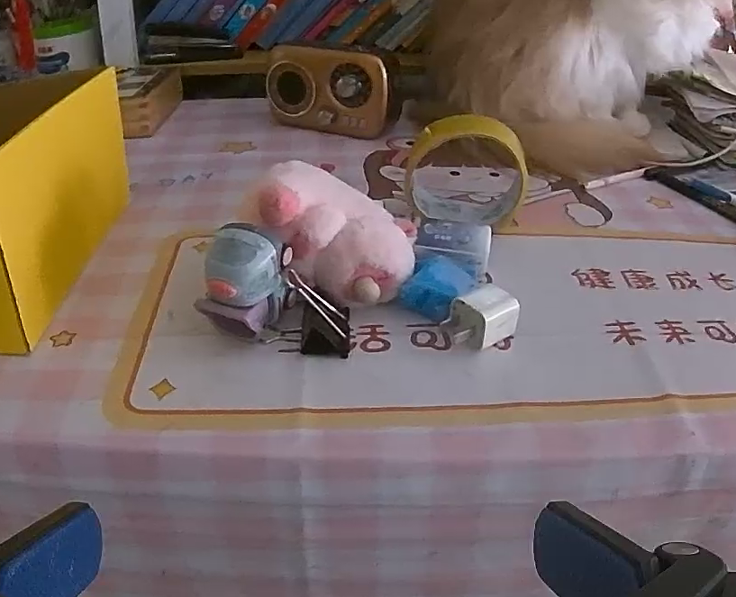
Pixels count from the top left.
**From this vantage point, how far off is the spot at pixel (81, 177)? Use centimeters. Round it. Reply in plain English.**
In this image, the depth of the spot at pixel (81, 177) is roughly 42 centimeters.

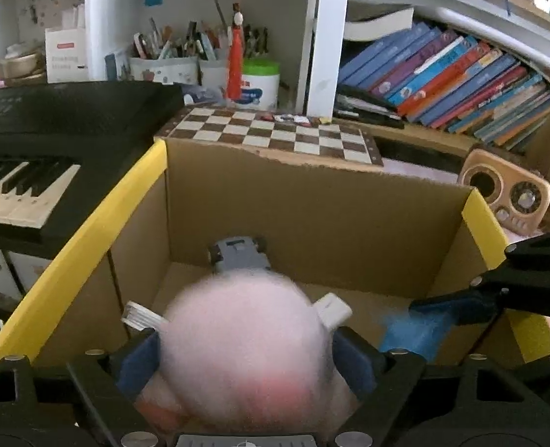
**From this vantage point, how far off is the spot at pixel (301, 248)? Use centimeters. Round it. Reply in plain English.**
In this image, the depth of the spot at pixel (301, 248) is roughly 29 centimeters.

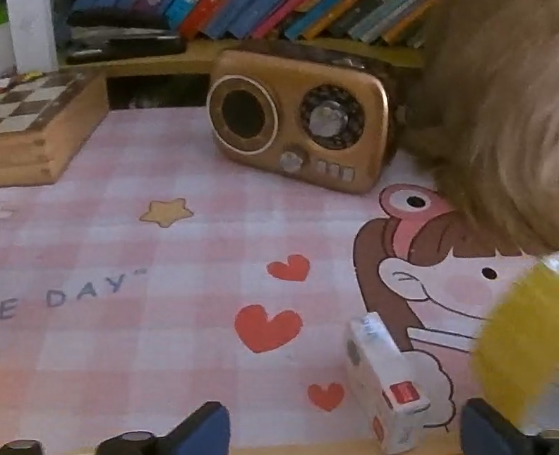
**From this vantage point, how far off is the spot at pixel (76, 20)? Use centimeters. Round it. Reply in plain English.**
In this image, the depth of the spot at pixel (76, 20) is roughly 49 centimeters.

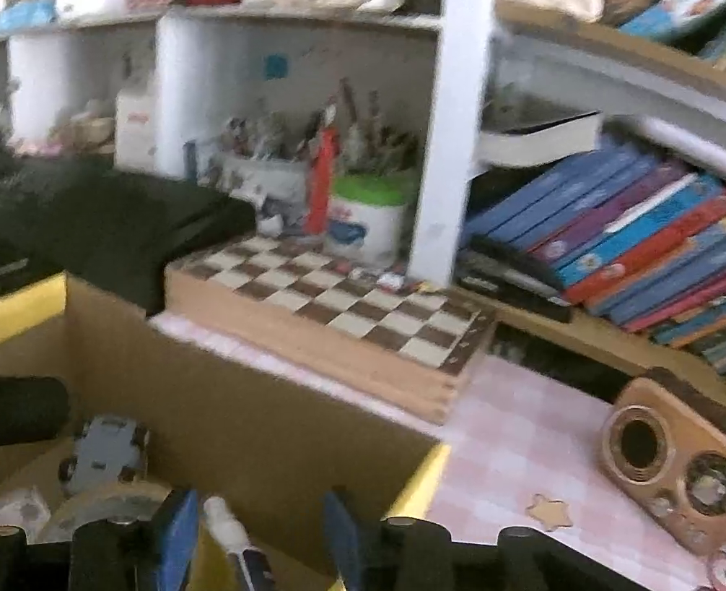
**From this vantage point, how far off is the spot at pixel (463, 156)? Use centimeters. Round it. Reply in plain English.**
In this image, the depth of the spot at pixel (463, 156) is roughly 48 centimeters.

